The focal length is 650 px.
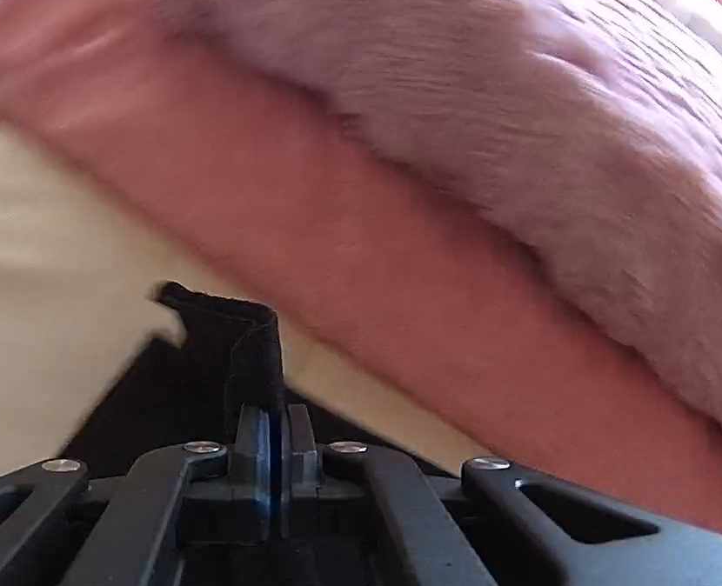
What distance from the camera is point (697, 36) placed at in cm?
169.7

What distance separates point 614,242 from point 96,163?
0.853 feet

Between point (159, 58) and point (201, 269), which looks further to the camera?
point (159, 58)

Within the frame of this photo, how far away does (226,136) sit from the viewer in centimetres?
31.7

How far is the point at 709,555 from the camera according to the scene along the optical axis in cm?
6.8

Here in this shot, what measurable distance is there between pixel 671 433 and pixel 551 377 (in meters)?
0.088

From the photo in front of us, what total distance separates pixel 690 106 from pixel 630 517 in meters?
0.838

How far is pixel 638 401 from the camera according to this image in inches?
13.03

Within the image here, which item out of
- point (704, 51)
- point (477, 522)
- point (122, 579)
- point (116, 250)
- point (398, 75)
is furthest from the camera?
point (704, 51)

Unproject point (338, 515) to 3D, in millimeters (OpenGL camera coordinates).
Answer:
(-3, -36, -101)

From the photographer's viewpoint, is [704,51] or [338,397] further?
[704,51]

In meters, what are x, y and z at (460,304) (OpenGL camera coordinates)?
(0.049, -0.006, -0.319)

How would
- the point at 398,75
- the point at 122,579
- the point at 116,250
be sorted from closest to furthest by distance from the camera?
1. the point at 122,579
2. the point at 116,250
3. the point at 398,75

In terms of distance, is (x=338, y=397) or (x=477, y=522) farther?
(x=338, y=397)

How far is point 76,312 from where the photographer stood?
0.235 m

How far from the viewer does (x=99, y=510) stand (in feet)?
0.275

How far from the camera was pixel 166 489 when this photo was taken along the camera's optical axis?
0.282 feet

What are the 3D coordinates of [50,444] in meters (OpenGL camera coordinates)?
(-0.102, -0.052, -0.195)

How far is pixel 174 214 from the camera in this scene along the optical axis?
0.297 metres

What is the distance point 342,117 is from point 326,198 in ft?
0.163

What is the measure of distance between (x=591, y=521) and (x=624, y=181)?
255mm

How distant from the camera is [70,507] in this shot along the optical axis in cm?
8.1
